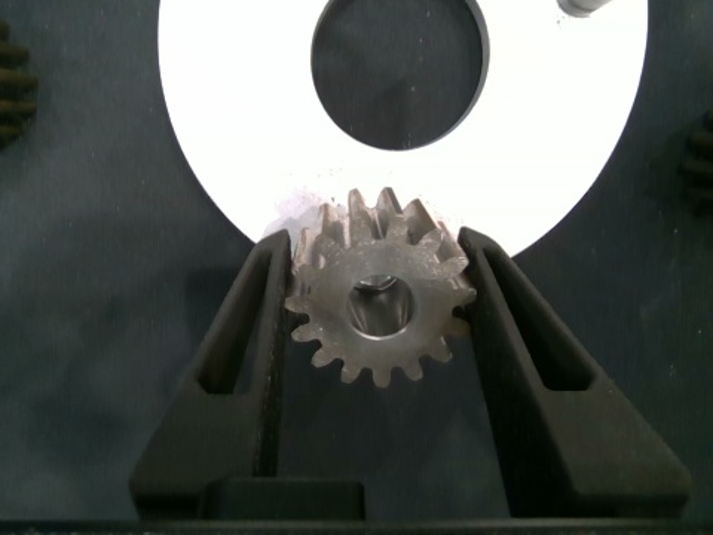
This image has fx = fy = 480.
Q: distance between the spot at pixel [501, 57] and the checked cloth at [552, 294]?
I can't see the checked cloth here.
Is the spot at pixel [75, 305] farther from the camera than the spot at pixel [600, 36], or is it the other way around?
I think the spot at pixel [75, 305].
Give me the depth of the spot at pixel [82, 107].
14 centimetres, roughly.
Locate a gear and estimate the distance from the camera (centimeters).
[376, 290], 12 centimetres
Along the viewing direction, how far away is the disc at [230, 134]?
The disc at [230, 134] sits about 14 centimetres away.
